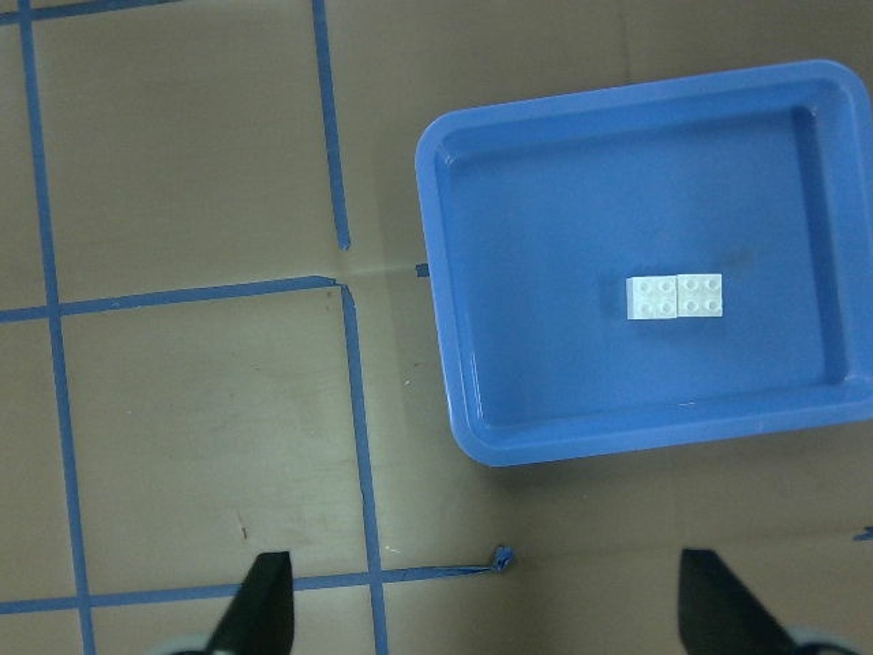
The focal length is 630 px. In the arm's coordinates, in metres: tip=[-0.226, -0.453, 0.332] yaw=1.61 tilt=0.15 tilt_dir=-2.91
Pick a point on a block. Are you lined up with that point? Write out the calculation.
Block: pixel (649, 294)
Going straight down, the gripper lands at: (472, 420)
Gap right in the picture ≈ 0.135 m
Gap up in the picture ≈ 0.092 m
Picture right, in the arm's axes = (cos(yaw), sin(yaw)) = (cos(1.61), sin(1.61)) = (-0.039, 0.999)
Picture up, in the arm's axes = (-sin(yaw), cos(yaw)) = (-0.999, -0.039)
Move = gap right × picture right + gap up × picture up = 0.135 × (-0.039, 0.999) + 0.092 × (-0.999, -0.039) = (-0.097, 0.131) m
Target = tip + move = (-0.226, -0.453) + (-0.097, 0.131) = (-0.323, -0.322) m
Length of the move = √((-0.097)² + 0.131²) = 0.163 m
Lined up (within 0.02 m)? 0.163 ≥ 0.02, so no
